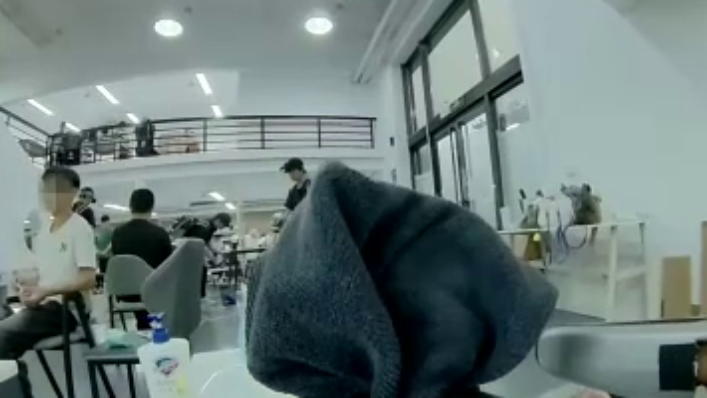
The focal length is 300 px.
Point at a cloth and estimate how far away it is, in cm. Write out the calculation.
Location: (385, 293)
Edges: (366, 394), (433, 198)
Size in pixels = √((433 - 366)² + (394 - 198)²) = 207 px
Actual size ≈ 7.1 cm
Depth = focal length × actual size / size in pixels = 300 × 7.1 / 207 = 10.3 cm
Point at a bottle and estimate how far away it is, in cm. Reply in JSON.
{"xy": [164, 359], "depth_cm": 43.0}
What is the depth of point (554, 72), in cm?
239.1
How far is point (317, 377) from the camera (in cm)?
9.9
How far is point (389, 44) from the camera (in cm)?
525.3
